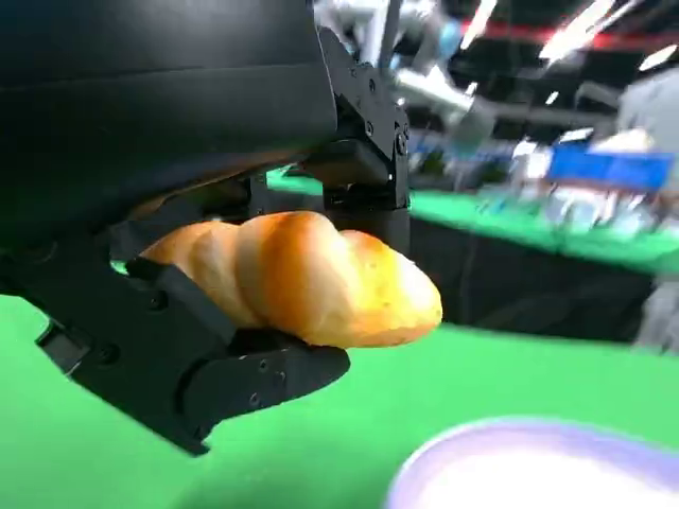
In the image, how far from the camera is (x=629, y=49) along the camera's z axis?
3.83m

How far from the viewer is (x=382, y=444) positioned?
238 mm

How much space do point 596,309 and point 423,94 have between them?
2.619ft

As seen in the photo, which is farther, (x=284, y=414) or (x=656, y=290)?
(x=656, y=290)

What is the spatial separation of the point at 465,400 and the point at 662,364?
0.24 meters

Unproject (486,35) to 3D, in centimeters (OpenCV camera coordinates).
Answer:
(136.5, -214.3, 400.4)

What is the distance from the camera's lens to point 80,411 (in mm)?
233

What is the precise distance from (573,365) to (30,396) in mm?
416

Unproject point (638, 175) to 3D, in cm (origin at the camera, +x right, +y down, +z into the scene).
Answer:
(58.2, -16.1, 82.1)

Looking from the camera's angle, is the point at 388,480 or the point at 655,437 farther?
the point at 655,437

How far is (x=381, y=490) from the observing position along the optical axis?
0.666 feet

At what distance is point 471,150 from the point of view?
149.7cm

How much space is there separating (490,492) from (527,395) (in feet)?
0.44

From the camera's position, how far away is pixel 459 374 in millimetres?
336

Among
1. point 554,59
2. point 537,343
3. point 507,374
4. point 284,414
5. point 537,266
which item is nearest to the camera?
point 284,414

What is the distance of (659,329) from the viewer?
32.52 inches

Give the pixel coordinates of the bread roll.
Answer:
(309, 278)

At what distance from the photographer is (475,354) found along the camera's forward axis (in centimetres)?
37.8
